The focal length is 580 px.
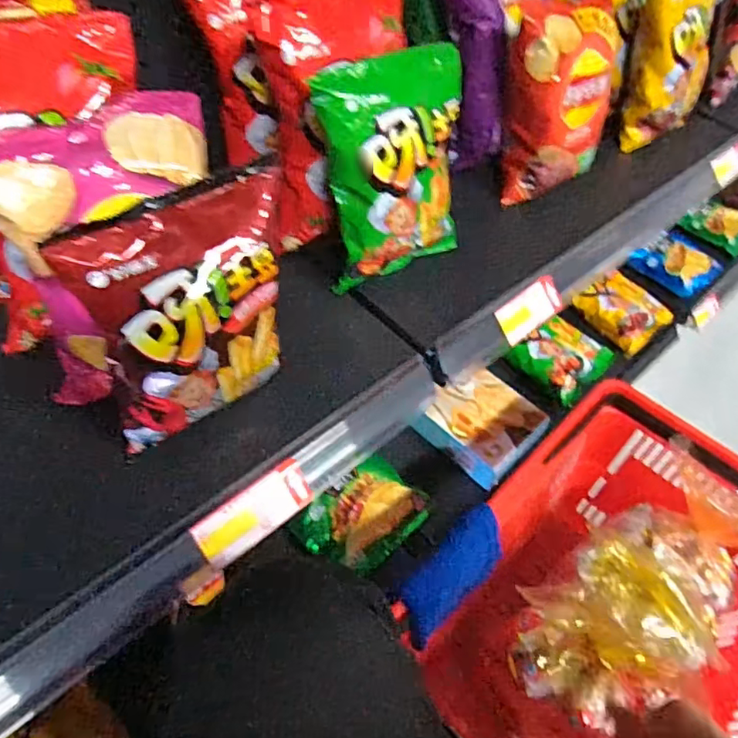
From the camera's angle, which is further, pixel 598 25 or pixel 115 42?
pixel 598 25

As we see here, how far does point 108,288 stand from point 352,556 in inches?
19.56

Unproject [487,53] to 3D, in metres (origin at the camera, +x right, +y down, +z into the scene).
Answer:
(0.132, -0.352, 0.644)

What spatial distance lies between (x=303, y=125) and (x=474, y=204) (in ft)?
0.993

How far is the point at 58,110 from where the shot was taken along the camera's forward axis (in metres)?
0.419

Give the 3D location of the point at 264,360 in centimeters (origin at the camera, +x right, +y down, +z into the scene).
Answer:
(-7.9, -0.7, 43.7)

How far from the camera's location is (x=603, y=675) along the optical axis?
0.574m

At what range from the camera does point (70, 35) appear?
42.2 cm

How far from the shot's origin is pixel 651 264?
3.673 feet

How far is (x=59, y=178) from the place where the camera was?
0.355 m

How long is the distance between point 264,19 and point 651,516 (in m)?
0.688

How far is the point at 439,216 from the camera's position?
0.555m

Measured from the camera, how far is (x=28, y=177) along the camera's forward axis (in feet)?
1.139

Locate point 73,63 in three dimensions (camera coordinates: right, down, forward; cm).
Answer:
(-21.2, -21.9, 41.4)

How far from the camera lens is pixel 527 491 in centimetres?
65.6

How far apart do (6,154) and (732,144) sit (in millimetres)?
896

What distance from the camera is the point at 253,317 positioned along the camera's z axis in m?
0.403

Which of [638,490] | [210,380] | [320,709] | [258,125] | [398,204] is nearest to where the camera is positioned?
[210,380]

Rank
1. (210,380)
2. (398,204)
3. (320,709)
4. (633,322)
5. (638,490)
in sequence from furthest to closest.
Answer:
(633,322)
(638,490)
(320,709)
(398,204)
(210,380)

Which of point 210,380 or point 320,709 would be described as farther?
point 320,709

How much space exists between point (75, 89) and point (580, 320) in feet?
2.782

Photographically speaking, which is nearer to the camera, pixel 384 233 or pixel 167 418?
pixel 167 418

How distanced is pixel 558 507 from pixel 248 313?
24.32 inches
